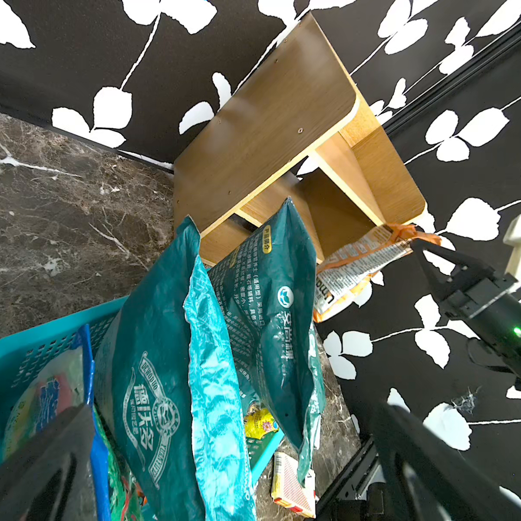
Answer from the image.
(1) Between the teal-and-orange fertilizer bag at (168, 400) and the teal bag at (263, 277), which sits closer to the tool tip?
Solution: The teal-and-orange fertilizer bag.
